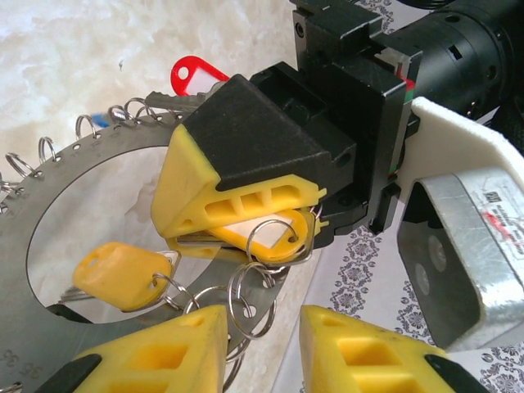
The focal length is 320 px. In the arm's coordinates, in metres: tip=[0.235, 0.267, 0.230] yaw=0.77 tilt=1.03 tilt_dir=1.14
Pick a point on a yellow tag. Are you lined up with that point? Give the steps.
Yellow tag: pixel (273, 243)
Going straight down, the gripper lands at: (158, 287)
Error right in the picture ≈ 0.023 m
Error up in the picture ≈ 0.017 m
Picture right, in the arm's axes = (cos(yaw), sin(yaw)) = (cos(0.77), sin(0.77)) = (0.718, 0.696)
Picture up, in the arm's axes = (-sin(yaw), cos(yaw)) = (-0.696, 0.718)
Move = error right × picture right + error up × picture up = 0.023 × (0.718, 0.696) + 0.017 × (-0.696, 0.718) = (0.005, 0.028) m
New position = tip + move = (0.235, 0.267) + (0.005, 0.028) = (0.240, 0.295) m
Distance to move = √(0.005² + 0.028²) = 0.028 m
Lined up (within 0.02 m)? 0.028 ≥ 0.02, so no
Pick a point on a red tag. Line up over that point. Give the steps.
Red tag: pixel (193, 75)
Going straight down, the gripper lands at: (158, 287)
Error right in the picture ≈ 0.045 m
Error up in the picture ≈ 0.087 m
Picture right, in the arm's axes = (cos(yaw), sin(yaw)) = (cos(0.77), sin(0.77)) = (0.718, 0.696)
Picture up, in the arm's axes = (-sin(yaw), cos(yaw)) = (-0.696, 0.718)
Move = error right × picture right + error up × picture up = 0.045 × (0.718, 0.696) + 0.087 × (-0.696, 0.718) = (-0.028, 0.094) m
New position = tip + move = (0.235, 0.267) + (-0.028, 0.094) = (0.207, 0.361) m
Distance to move = √((-0.028)² + 0.094²) = 0.098 m
Lined up before the move (within 0.02 m)? 0.098 ≥ 0.02, so no
